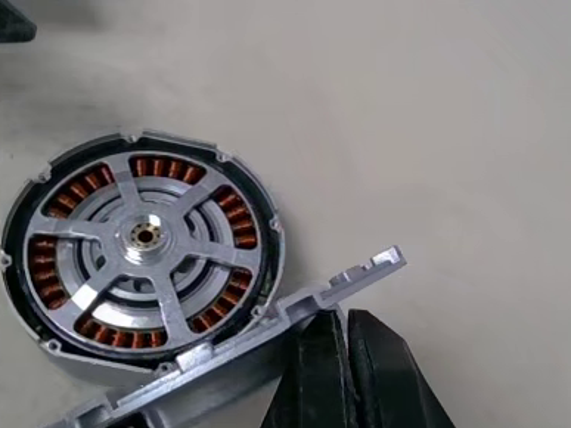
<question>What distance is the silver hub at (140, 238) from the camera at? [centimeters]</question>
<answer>Depth: 17.3 centimeters.</answer>
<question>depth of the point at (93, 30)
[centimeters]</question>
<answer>Looks like 25.9 centimeters.</answer>
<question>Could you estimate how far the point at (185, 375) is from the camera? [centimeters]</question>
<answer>Around 8.9 centimeters.</answer>
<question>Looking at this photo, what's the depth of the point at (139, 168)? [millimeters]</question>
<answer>Maybe 188 millimeters.</answer>
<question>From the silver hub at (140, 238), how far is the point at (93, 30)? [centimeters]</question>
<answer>Close to 13.0 centimeters.</answer>
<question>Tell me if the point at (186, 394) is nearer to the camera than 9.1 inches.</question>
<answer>Yep.</answer>
